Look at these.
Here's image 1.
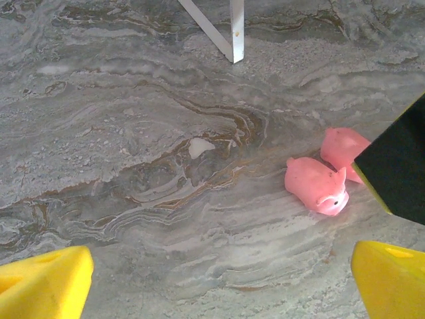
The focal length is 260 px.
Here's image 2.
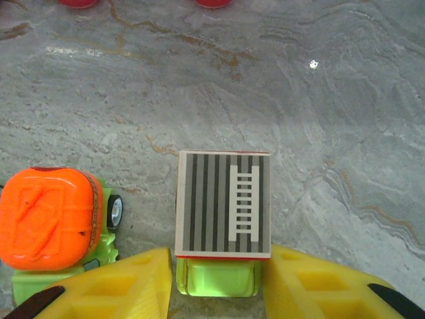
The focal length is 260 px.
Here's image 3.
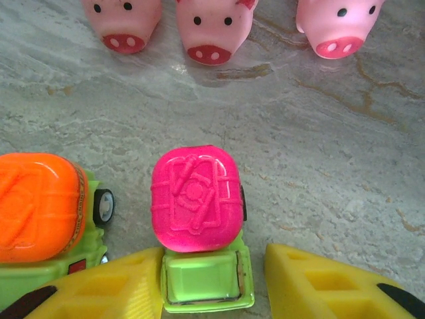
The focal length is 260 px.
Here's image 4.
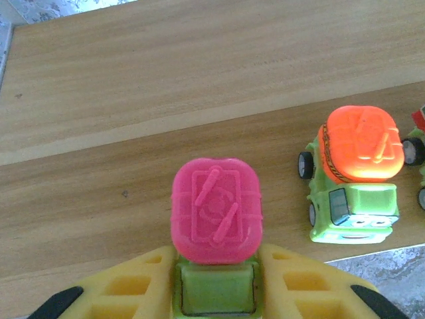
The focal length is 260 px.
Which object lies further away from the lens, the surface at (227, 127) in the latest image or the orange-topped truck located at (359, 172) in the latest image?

surface at (227, 127) in the latest image

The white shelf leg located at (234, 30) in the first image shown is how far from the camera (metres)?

0.216

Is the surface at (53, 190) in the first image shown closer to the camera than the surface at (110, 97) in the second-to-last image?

Nope.

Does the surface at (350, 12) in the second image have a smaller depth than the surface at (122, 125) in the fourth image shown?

Yep.

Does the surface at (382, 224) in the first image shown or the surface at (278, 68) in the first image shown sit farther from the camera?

surface at (278, 68) in the first image shown

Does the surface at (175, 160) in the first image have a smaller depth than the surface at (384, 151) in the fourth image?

Nope.

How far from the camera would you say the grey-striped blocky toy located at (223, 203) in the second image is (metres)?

0.070

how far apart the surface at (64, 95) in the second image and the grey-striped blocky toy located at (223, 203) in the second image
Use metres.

0.089

